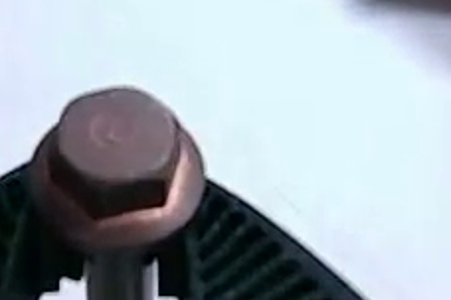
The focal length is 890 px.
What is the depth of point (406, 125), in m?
0.398
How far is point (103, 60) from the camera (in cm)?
42.0
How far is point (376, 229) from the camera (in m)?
0.353
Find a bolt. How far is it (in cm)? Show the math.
Pixel: (117, 137)
Opposite edges: (48, 153), (179, 153)
Apparent size = 179 - 48 = 131 px
Actual size: about 1.7 cm
Depth = focal length * actual size / apparent size = 890 * 1.7 / 131 = 11.5 cm
